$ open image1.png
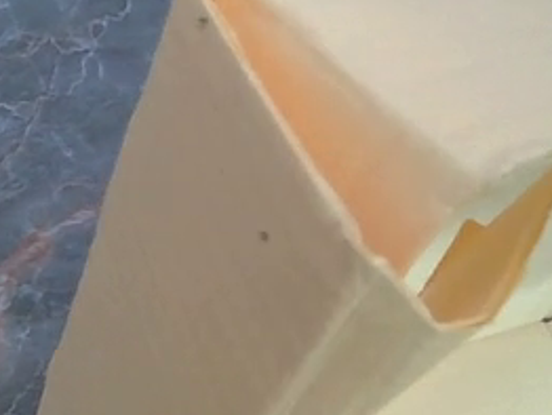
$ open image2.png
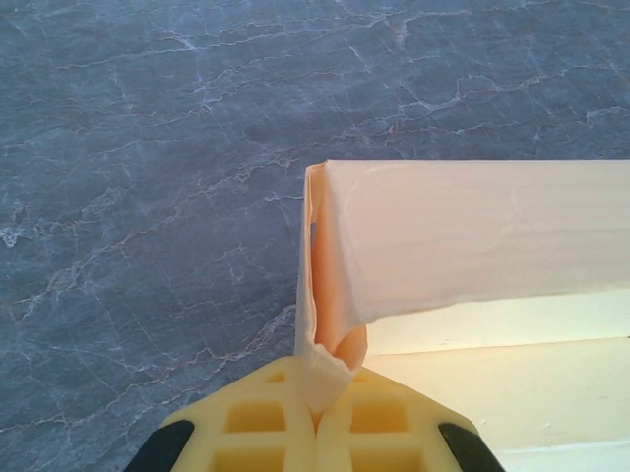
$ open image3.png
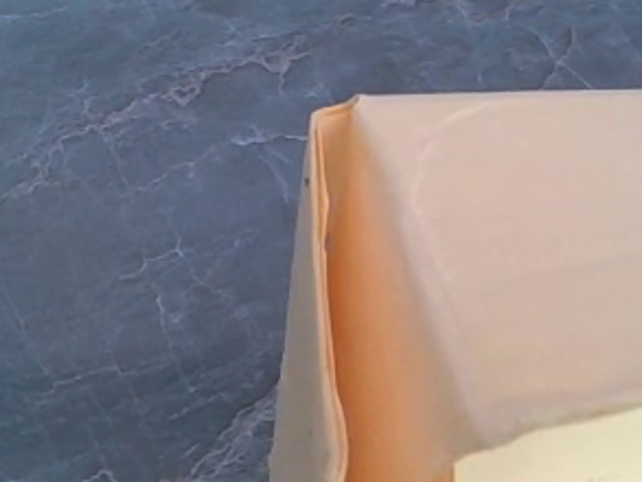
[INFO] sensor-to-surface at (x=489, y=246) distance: 6.7 centimeters.
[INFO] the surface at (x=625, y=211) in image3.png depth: 6.9 centimeters.
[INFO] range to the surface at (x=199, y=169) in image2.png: 19.1 centimeters.
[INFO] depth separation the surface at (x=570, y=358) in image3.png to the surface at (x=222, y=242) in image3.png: 12.0 centimeters.
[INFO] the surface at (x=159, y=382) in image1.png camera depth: 9.1 centimeters.
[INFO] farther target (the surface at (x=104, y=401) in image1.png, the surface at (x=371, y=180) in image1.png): The surface at (x=104, y=401) in image1.png.
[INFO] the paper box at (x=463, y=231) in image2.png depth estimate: 6.6 centimeters.
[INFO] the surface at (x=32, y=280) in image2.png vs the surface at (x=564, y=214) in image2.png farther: The surface at (x=32, y=280) in image2.png.
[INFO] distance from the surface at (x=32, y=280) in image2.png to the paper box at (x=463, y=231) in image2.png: 16.8 centimeters.
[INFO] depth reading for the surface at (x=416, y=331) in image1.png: 6.3 centimeters.
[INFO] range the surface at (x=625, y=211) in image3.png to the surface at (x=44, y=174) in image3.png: 13.9 centimeters.
